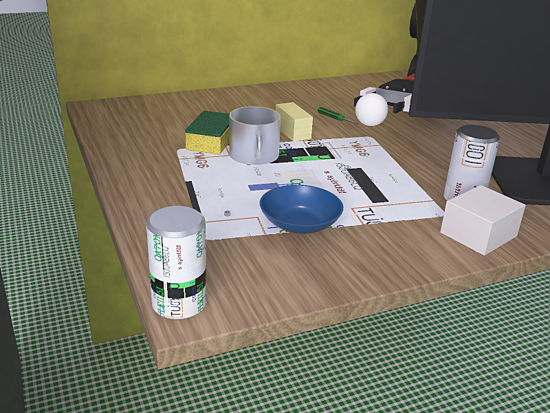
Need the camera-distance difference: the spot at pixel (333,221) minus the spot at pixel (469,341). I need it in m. -0.87 meters
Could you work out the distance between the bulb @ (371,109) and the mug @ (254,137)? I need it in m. 0.21 meters
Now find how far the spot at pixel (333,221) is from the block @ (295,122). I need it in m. 0.35 meters
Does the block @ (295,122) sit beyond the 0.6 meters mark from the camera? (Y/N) Y
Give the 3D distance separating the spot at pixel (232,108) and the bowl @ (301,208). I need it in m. 0.45 meters
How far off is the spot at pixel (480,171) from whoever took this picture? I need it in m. 0.96 meters
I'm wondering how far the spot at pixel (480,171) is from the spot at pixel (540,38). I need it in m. 0.23 meters
